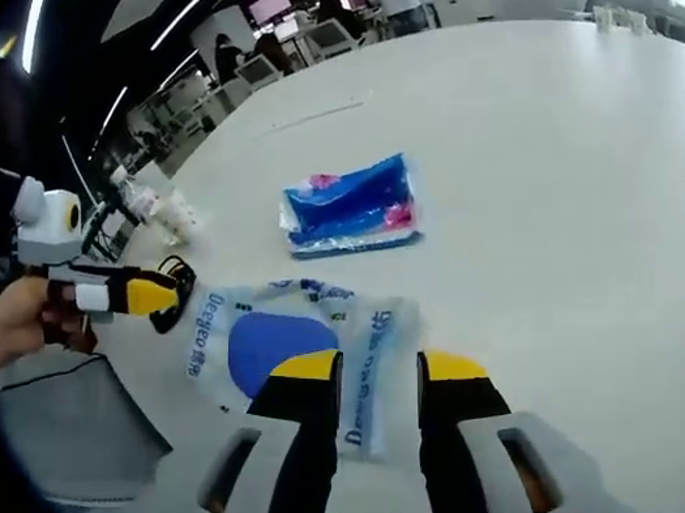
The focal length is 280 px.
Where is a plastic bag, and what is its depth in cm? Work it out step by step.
Location: (362, 210)
Endpoints: (283, 229), (414, 196)
Apparent span = √((414 − 283)² + (229 − 196)²) = 135 px
True span ≈ 13.0 cm
Depth = focal length × true span / apparent span = 280 × 13.0 / 135 = 27.0 cm
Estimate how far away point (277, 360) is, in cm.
18.1
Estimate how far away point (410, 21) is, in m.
2.05
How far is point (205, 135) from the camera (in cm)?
389.3
